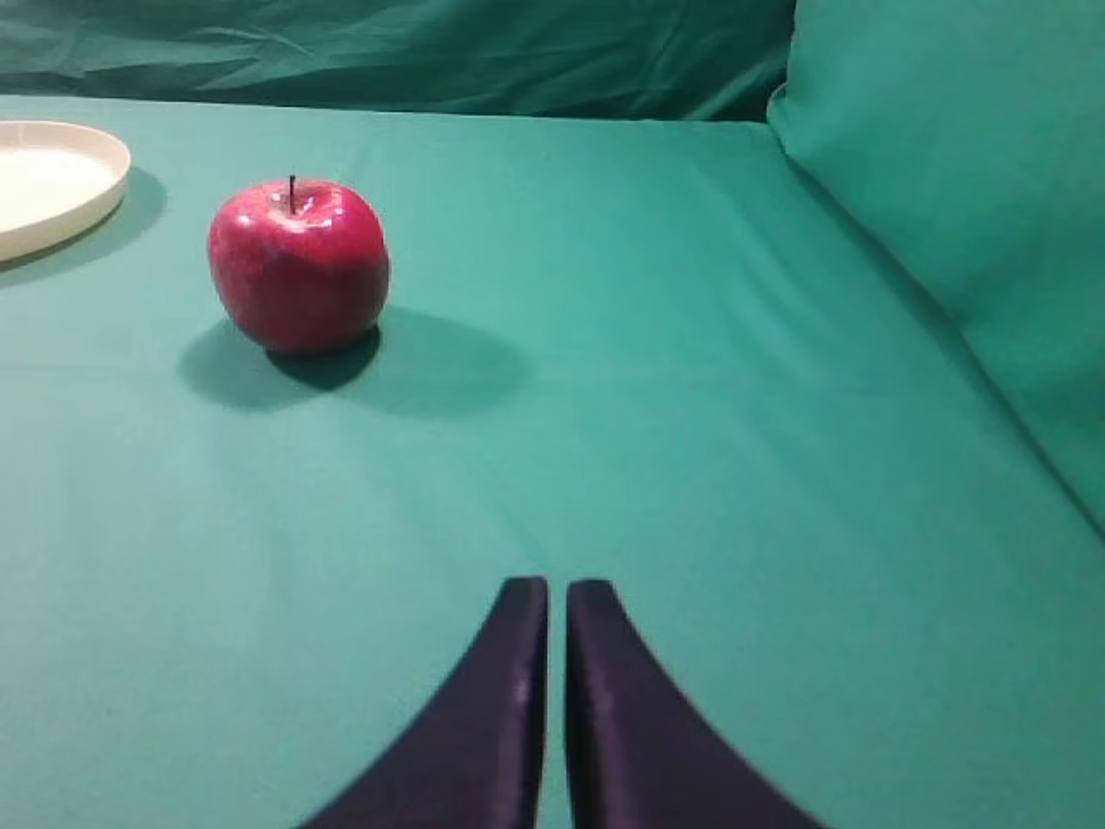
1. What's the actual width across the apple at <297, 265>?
about 7.3 centimeters
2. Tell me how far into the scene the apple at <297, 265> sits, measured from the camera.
about 34.6 centimeters
